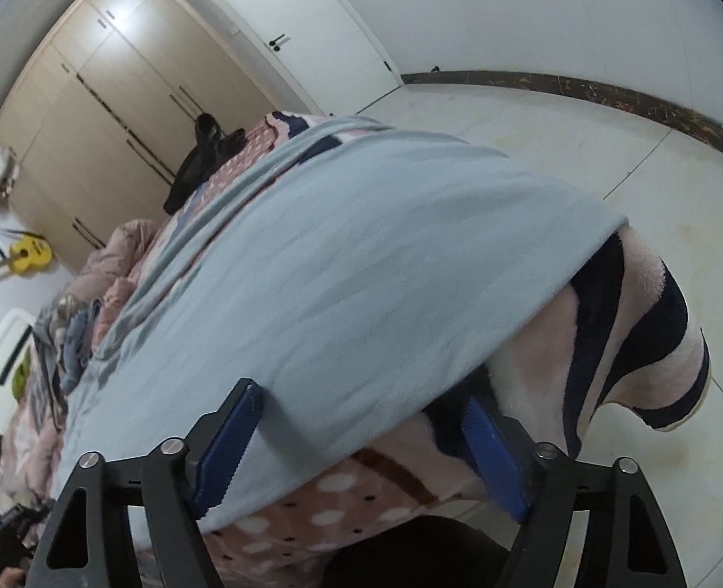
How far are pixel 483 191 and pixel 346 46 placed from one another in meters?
2.868

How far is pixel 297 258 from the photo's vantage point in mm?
133

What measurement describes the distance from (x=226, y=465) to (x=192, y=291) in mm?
143

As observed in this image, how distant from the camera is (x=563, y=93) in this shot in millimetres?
997

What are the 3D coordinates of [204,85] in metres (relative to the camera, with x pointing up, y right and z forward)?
(1.369, -1.010, 1.533)

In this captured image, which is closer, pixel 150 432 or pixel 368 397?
pixel 368 397

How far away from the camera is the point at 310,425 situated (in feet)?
0.339

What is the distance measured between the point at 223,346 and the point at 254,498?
7.1 cm

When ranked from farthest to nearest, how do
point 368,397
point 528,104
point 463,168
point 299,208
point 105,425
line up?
point 528,104, point 105,425, point 299,208, point 463,168, point 368,397

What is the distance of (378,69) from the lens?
228.4 centimetres

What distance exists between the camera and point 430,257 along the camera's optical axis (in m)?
0.107

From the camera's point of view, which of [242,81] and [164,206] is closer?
[164,206]

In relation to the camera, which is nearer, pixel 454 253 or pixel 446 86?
pixel 454 253

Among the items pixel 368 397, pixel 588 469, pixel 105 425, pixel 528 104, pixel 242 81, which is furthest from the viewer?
pixel 242 81

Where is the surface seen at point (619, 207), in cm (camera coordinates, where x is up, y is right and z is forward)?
(23.0, 67.1, 58.9)

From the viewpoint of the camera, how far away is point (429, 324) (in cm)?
9.9

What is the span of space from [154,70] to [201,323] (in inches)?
89.42

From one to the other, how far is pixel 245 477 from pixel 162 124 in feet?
7.510

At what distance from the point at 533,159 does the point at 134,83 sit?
2.320 meters

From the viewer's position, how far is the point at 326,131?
256 mm

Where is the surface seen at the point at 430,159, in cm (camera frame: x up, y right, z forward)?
(6.5, 3.3, 13.9)

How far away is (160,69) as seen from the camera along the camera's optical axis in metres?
1.340

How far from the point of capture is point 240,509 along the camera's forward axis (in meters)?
0.103
